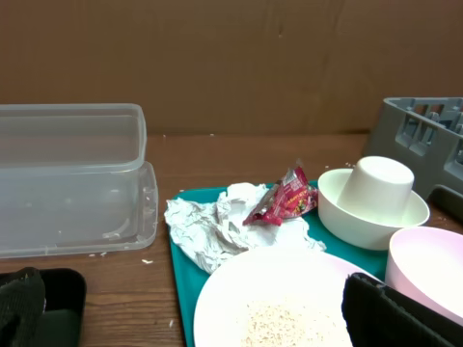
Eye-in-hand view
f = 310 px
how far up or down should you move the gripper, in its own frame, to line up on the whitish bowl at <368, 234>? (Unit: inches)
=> The gripper's vertical error to the whitish bowl at <368, 234>, expressed in its own frame, is 5.1 in down.
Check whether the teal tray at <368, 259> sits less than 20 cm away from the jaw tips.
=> Nope.
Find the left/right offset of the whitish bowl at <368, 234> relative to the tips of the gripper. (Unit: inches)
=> Roughly 7.2 in right for the whitish bowl at <368, 234>.
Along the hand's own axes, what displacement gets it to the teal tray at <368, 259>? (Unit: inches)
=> In gripper coordinates, the offset from the fingertips to the teal tray at <368, 259> is 7.4 in right, 6.3 in down and 7.6 in forward.
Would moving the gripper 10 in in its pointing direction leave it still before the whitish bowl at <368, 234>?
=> Nope.
